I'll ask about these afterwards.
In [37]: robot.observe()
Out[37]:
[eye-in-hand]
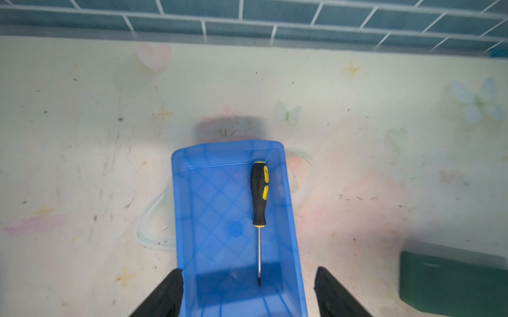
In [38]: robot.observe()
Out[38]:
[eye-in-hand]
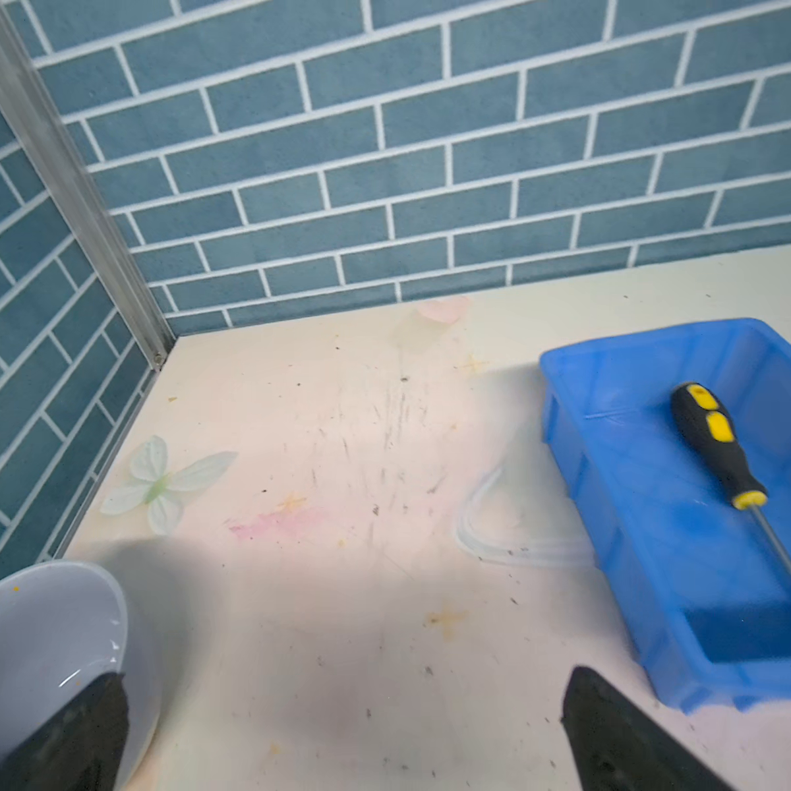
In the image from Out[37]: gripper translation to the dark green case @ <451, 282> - Right: 28.1 cm, down: 16.3 cm and forward: 8.8 cm
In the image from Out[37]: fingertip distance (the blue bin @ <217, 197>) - 16.8 cm
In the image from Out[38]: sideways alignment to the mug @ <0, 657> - Left: 19.7 cm
